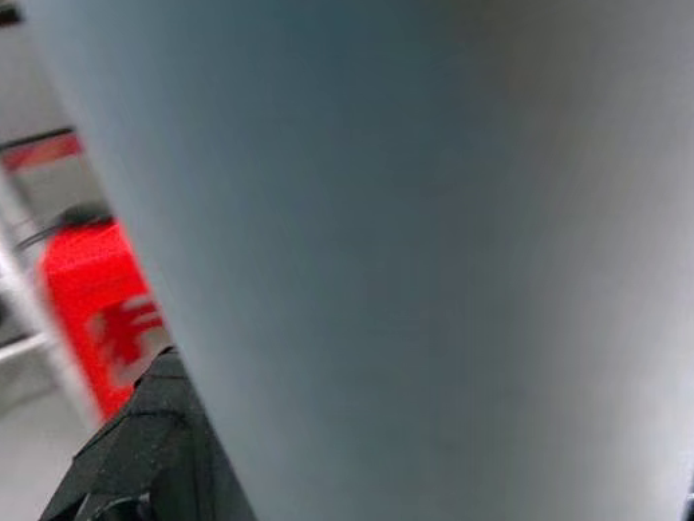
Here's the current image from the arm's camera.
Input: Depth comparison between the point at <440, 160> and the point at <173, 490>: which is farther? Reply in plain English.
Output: Farther: the point at <173, 490>
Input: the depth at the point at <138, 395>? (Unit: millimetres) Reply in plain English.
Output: The camera is 74 mm from the point at <138, 395>.
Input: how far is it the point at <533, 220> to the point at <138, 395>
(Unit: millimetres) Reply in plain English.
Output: Estimated: 59 mm.
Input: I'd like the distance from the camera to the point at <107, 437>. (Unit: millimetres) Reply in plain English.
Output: 68 mm from the camera.
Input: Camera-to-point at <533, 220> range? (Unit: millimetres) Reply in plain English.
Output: It's about 40 mm away.
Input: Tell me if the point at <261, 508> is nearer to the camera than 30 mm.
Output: No
